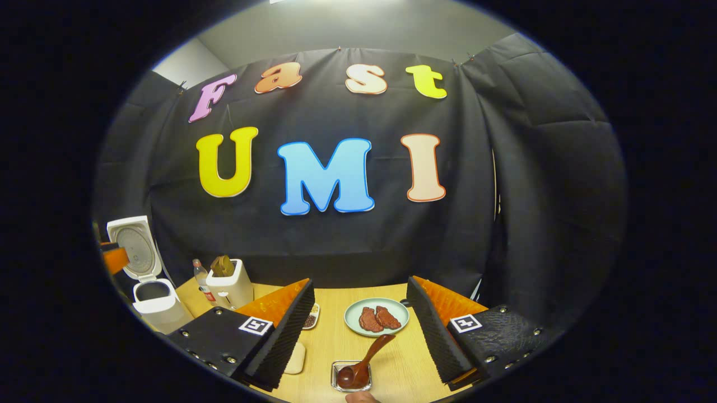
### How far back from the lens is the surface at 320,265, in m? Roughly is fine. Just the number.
0.63

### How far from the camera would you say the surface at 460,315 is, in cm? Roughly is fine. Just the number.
7

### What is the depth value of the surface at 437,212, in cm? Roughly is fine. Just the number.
67

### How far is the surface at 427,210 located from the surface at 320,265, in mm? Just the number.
470

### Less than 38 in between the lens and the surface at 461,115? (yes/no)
yes

